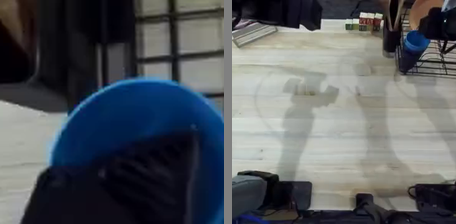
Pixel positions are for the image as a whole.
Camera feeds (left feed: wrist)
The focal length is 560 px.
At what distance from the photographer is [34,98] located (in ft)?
0.94

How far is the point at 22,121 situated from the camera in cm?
38.1

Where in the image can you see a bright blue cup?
(132,129)

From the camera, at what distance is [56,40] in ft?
0.85

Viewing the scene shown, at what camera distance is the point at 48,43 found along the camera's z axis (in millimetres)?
254

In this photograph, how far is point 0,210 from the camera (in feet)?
1.23

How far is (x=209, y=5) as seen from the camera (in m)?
0.37

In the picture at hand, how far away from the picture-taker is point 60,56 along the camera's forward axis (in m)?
0.27

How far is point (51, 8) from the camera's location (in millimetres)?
258
